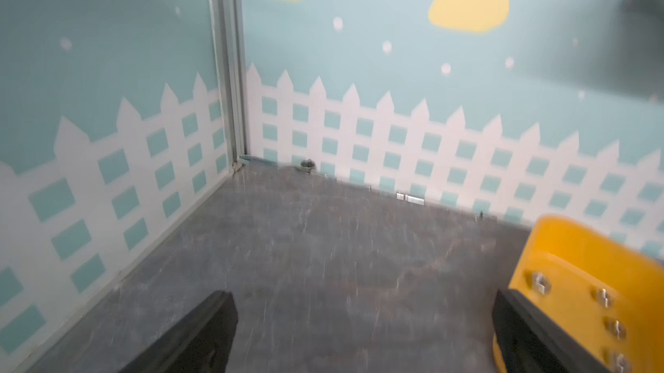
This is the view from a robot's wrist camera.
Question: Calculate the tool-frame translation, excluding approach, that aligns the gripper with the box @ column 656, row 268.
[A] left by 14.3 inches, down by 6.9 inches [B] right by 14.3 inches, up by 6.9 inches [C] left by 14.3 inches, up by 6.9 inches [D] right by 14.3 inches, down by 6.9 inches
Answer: D

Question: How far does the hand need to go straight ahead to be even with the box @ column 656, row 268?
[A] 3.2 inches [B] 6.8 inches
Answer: B

